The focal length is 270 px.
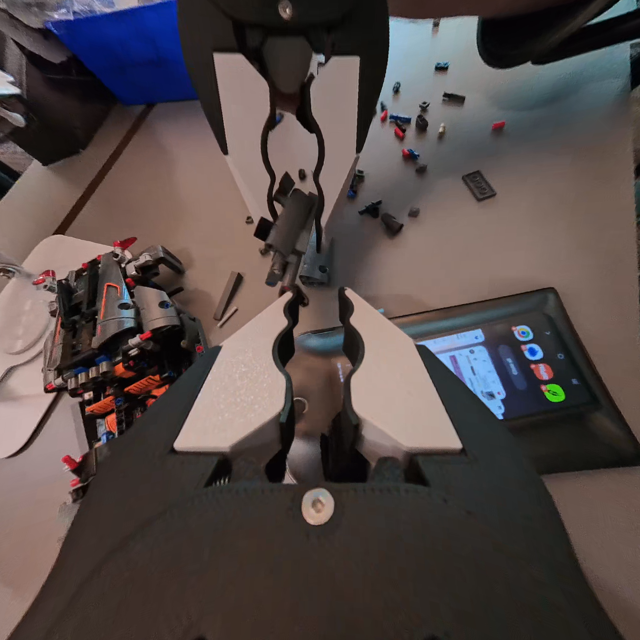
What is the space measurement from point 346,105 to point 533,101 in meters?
0.26

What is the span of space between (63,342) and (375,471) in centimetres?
24.2

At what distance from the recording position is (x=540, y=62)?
0.760ft

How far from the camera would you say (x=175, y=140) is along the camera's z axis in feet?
1.22

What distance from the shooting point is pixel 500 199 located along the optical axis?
0.24 metres

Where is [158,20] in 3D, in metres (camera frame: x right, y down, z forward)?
(-0.184, -0.341, 0.306)

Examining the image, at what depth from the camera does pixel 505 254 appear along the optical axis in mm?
217

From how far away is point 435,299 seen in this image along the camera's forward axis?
216 millimetres

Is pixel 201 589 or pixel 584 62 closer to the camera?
pixel 201 589

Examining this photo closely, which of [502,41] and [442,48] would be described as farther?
[442,48]

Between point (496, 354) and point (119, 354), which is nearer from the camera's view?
point (496, 354)

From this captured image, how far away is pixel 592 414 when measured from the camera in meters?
0.16

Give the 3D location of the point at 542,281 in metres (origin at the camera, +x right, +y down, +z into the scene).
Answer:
(0.168, -0.029, 0.204)

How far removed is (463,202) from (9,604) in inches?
18.90

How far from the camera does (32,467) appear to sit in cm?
23.4

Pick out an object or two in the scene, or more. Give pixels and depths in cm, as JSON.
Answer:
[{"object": "lit tablet", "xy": [502, 367], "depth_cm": 17.5}, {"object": "sub-assembly", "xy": [292, 225], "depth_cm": 15.8}, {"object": "grey studded plate", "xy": [479, 185], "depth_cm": 24.2}, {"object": "blue bin", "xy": [131, 59], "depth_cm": 35.6}]

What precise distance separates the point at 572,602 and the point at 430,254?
0.22 m

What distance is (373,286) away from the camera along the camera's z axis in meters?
0.23
